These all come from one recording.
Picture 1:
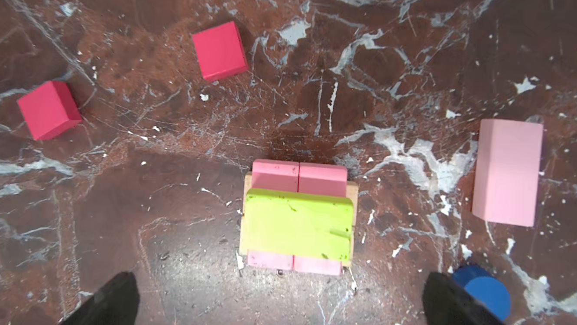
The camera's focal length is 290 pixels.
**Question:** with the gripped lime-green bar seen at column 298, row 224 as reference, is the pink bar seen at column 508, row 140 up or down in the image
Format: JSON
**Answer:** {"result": "up"}

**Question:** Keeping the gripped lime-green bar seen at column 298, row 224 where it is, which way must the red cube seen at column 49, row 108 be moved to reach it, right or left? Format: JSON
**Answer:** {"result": "right"}

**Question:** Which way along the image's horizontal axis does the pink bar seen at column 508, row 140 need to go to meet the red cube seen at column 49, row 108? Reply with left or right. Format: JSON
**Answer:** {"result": "left"}

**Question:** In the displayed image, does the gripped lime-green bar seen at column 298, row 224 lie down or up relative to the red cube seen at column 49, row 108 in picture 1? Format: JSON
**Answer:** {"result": "down"}

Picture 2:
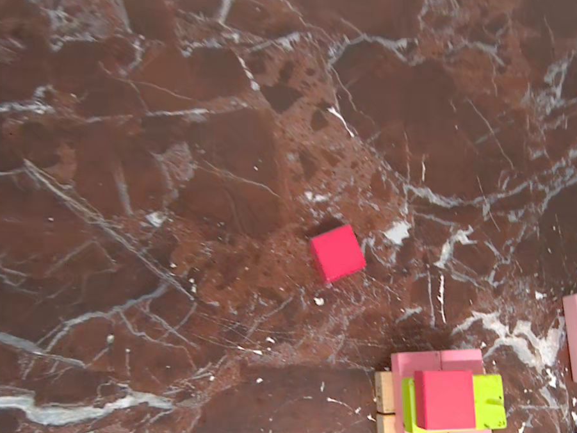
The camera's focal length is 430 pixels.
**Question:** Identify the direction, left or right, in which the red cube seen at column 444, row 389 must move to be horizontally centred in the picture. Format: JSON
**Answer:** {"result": "left"}

